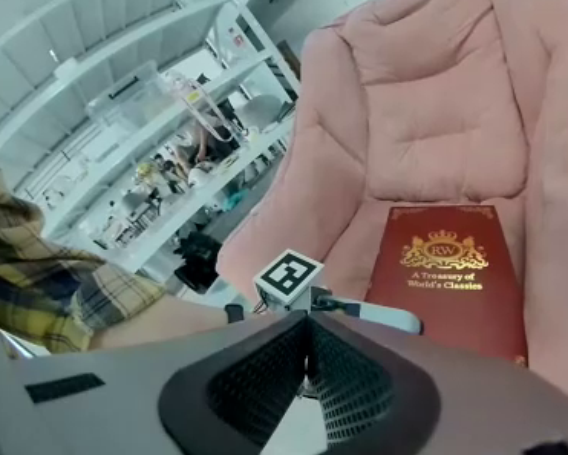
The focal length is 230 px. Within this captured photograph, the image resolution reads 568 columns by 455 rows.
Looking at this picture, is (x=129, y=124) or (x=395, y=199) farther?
(x=129, y=124)

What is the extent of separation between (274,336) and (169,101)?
4.218 feet

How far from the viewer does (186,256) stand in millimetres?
1318

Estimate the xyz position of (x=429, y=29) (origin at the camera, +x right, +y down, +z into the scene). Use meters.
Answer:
(0.280, -0.379, 0.297)

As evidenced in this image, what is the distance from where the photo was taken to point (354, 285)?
1.321ft

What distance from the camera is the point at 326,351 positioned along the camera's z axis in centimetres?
9.4

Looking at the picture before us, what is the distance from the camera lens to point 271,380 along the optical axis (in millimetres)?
88

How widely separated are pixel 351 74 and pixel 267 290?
0.529 meters

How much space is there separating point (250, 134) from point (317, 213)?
3.416 ft

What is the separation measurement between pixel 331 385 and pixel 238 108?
60.80 inches

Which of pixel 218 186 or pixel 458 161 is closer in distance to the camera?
pixel 458 161

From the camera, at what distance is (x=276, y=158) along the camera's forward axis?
2.012m

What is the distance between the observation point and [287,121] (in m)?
1.291

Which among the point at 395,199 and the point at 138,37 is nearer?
the point at 395,199

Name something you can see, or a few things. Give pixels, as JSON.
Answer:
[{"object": "book", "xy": [452, 281]}]

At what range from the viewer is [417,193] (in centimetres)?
43.9

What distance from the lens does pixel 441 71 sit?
1.100ft

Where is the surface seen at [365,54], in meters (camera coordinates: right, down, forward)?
(0.189, -0.410, 0.435)
